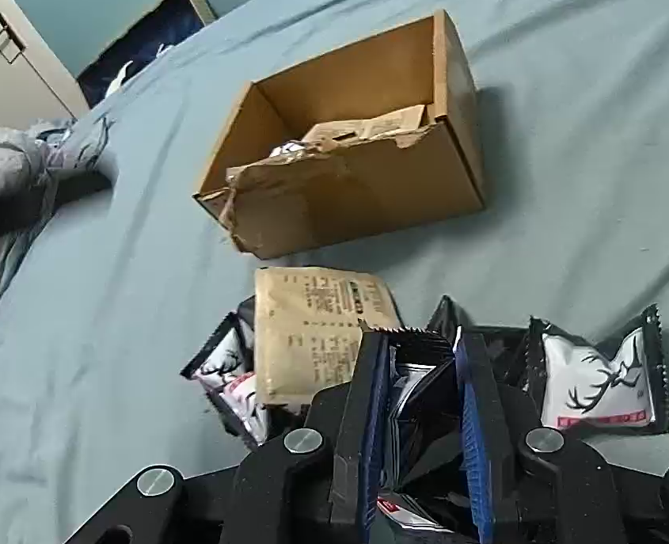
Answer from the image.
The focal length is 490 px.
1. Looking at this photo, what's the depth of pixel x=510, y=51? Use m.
~0.352 m
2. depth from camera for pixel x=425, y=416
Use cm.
~10.4 cm
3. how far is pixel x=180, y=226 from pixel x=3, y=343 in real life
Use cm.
~35.4 cm
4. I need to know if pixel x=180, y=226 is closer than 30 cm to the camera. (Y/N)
N
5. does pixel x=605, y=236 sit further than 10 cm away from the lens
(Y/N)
Y
